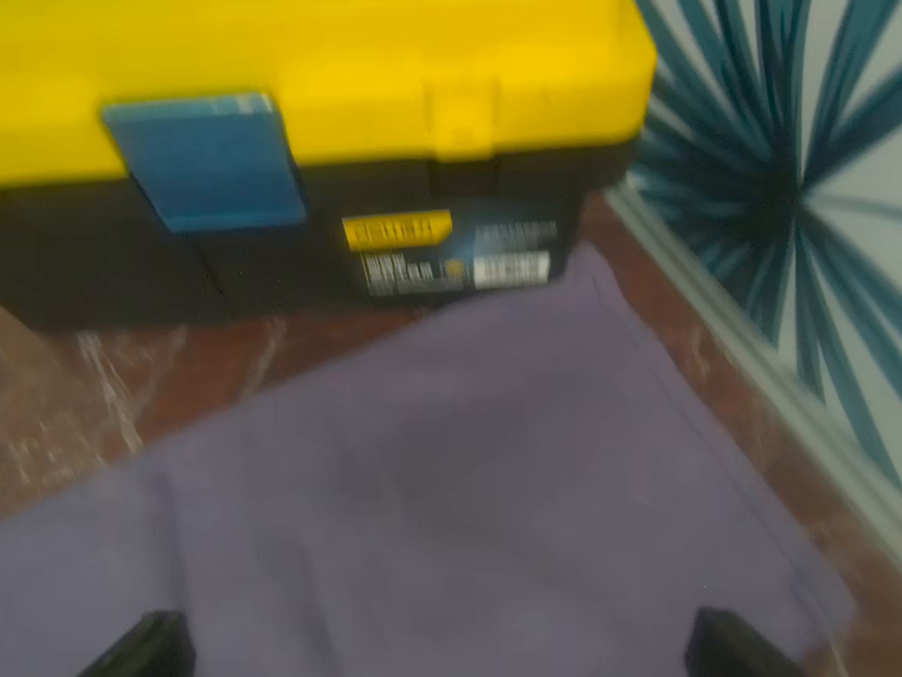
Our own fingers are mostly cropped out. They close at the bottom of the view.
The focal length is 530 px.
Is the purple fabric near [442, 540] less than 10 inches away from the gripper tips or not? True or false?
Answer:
True.
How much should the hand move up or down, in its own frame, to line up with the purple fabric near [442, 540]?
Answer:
4.6 inches down.
